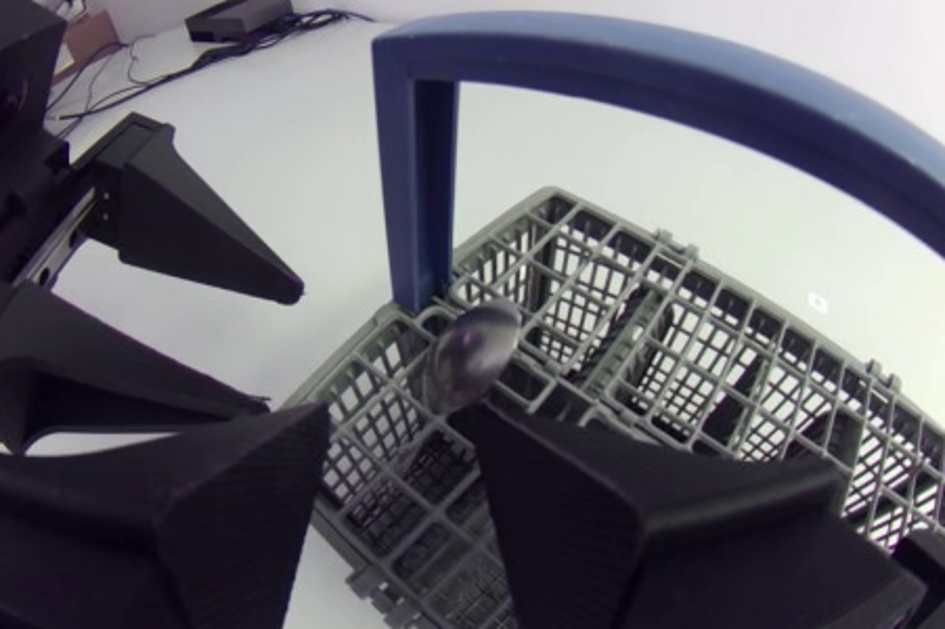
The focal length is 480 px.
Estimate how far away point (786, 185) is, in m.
0.345
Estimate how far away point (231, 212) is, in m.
0.158
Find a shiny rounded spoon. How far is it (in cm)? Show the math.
Location: (470, 344)
Edge pixels: (432, 408), (507, 302)
Apparent size = √((507 - 432)² + (408 - 302)²) = 130 px
Physical size ≈ 4.0 cm
Depth = focal length × physical size / apparent size = 480 × 4.0 / 130 = 14.8 cm
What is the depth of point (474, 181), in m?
0.383
